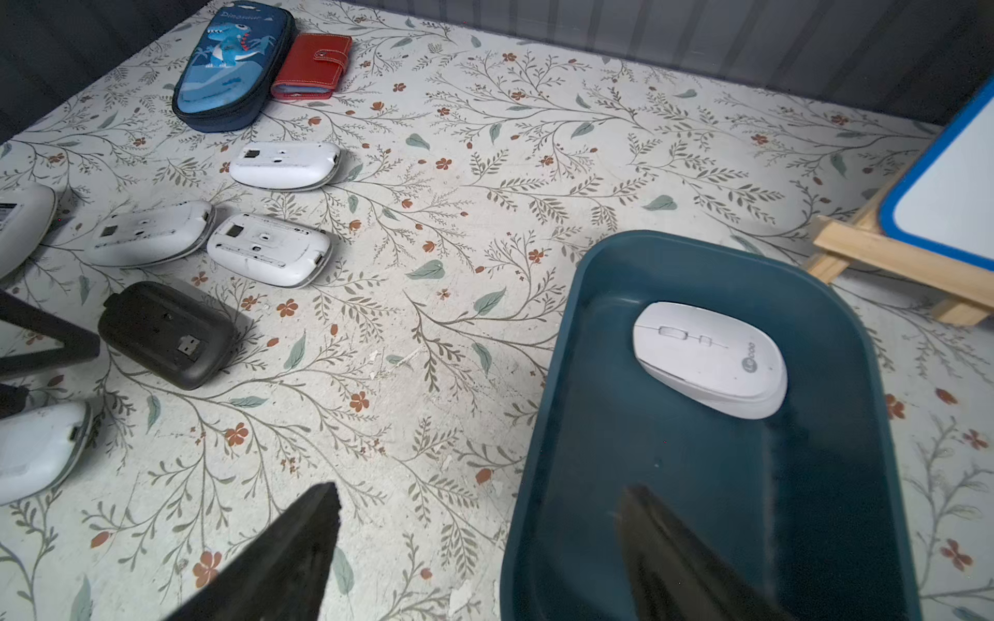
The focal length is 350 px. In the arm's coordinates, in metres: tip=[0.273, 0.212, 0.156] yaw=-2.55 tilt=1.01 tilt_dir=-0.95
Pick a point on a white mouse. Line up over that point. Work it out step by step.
White mouse: pixel (712, 356)
Where the gripper would land: (493, 518)
Error right in the image ≈ 0.143 m
Error up in the image ≈ 0.085 m
Image right, in the arm's axes = (cos(yaw), sin(yaw)) = (cos(-2.55), sin(-2.55)) = (-0.830, -0.558)
Image up, in the arm's axes = (-sin(yaw), cos(yaw)) = (0.558, -0.830)
Move = error right × image right + error up × image up = 0.143 × (-0.830, -0.558) + 0.085 × (0.558, -0.830) = (-0.071, -0.150) m
Target = tip + move = (0.273, 0.212) + (-0.071, -0.150) = (0.202, 0.062) m
Length of the move = √((-0.071)² + (-0.150)²) = 0.166 m
Already lined up (within 0.02 m)? 0.166 ≥ 0.02, so no
